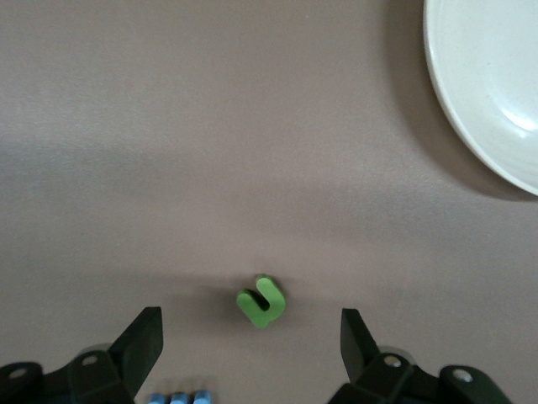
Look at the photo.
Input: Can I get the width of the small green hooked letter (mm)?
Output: 25
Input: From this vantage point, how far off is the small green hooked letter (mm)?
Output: 191
